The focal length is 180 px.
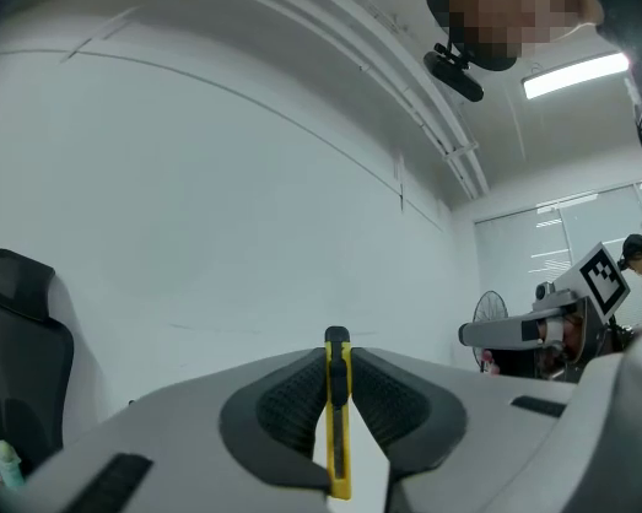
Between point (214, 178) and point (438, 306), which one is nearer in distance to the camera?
point (214, 178)

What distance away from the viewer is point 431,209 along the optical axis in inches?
68.57

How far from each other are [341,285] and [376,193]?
2.345 ft

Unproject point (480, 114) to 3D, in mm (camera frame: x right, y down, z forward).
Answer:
(1972, -1830, 1515)

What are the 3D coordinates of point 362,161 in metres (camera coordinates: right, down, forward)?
(0.285, -0.672, 1.197)

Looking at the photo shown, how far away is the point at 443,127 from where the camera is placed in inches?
50.08

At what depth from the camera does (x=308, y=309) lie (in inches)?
31.34

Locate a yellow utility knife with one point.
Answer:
(338, 411)

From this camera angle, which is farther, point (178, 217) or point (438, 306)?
point (438, 306)

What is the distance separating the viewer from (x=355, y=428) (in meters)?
0.517

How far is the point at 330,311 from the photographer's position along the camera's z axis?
85.8cm

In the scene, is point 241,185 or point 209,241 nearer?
point 209,241

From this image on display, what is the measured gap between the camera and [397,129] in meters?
1.705

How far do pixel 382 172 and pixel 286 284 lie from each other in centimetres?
112.9

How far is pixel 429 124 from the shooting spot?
1.203 m

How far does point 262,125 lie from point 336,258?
30.24 inches

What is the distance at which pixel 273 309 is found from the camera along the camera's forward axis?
71.0 centimetres

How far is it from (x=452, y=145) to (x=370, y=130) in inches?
31.78
